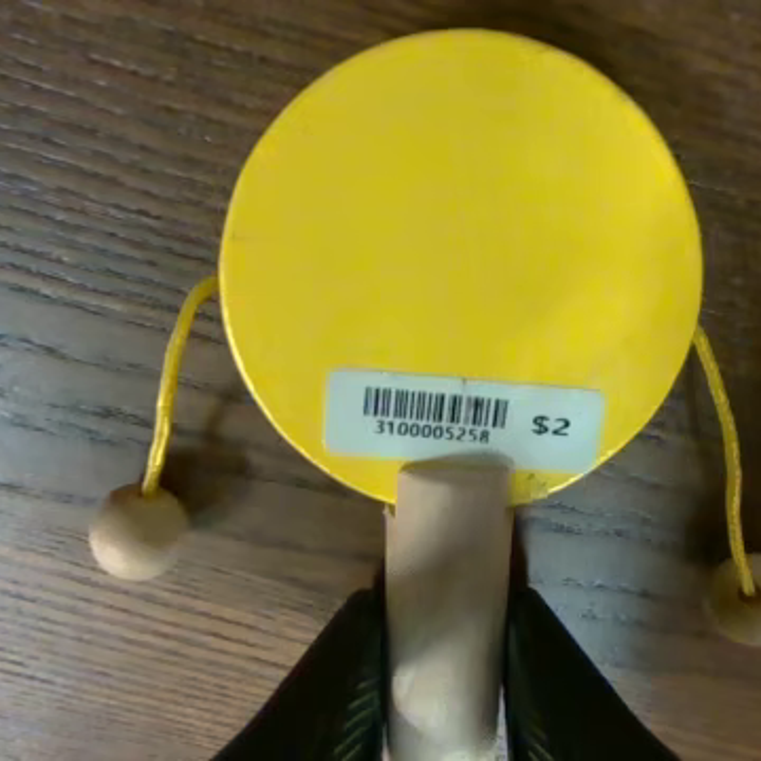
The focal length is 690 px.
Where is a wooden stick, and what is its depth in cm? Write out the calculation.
Pixel: (451, 527)
Opposite edges: (387, 611), (504, 611)
Size in the image = 504 − 387 = 117 px
Actual size ≈ 1.4 cm
Distance = focal length × actual size / size in the image = 690 × 1.4 / 117 = 8.3 cm
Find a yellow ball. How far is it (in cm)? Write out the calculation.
Pixel: (140, 527)
Opposite edges: (119, 578), (152, 495)
Size in the image = √((152 − 119)² + (578 − 495)²) = 89 px
Actual size ≈ 1.1 cm
Distance = focal length × actual size / size in the image = 690 × 1.1 / 89 = 8.5 cm
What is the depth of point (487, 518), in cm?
7.6
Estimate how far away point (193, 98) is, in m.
0.073
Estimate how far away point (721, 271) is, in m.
0.080
